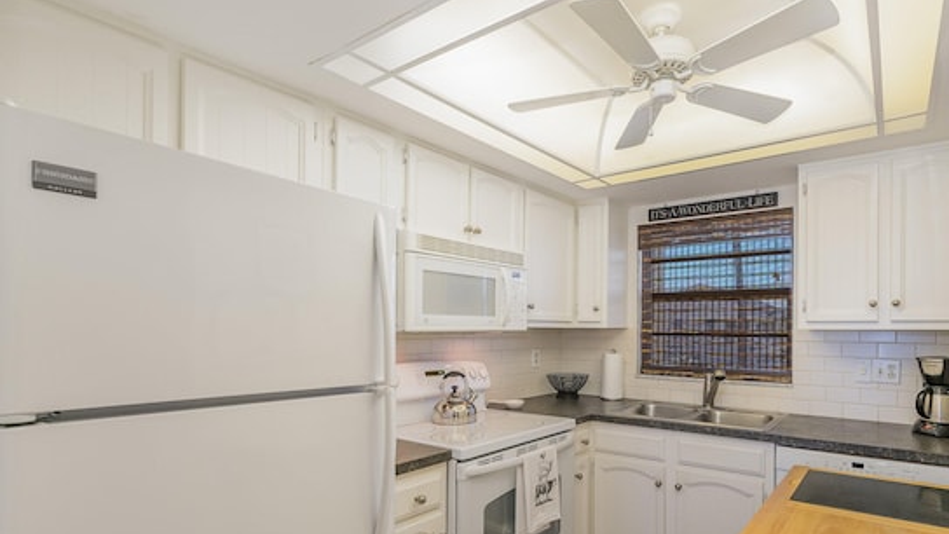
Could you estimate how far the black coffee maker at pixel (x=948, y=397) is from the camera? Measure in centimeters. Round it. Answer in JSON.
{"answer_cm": 283}
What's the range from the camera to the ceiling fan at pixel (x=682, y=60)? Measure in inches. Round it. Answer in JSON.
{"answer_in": 84}
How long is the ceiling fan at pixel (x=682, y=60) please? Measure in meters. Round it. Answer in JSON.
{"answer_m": 1.11}
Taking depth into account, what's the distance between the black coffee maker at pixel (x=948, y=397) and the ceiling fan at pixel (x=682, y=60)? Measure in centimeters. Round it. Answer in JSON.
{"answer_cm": 196}
